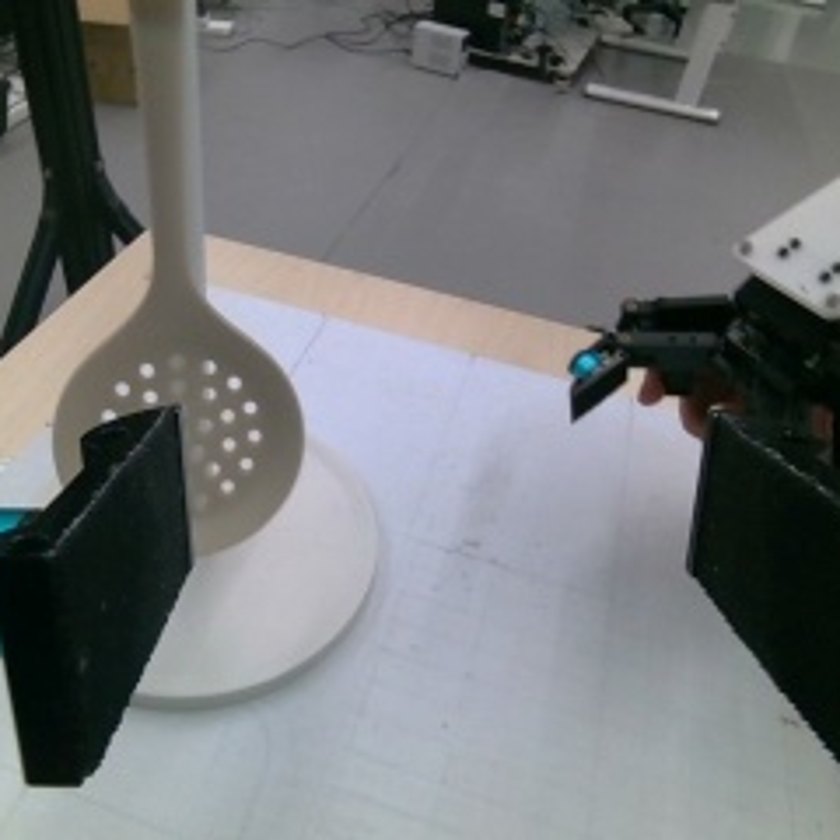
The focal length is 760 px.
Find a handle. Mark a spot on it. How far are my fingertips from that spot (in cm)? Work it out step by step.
Where the fingertips would meet: pixel (432, 470), depth ≈ 11.4 cm
Handle: pixel (152, 36), depth ≈ 25.2 cm
Ahead = object depth − fingertip depth = 25.2 − 11.4 = 13.8 cm
Right of the fingertips ≈ -8.2 cm
Down from the fingertips ≈ -13.6 cm
Straight-line distance = √(ahead² + right² + down²) = √(13.8² + (-8.2)² + (-13.6)²) = 21.0 cm
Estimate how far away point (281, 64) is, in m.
2.861
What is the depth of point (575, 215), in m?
2.229
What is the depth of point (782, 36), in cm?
371.8
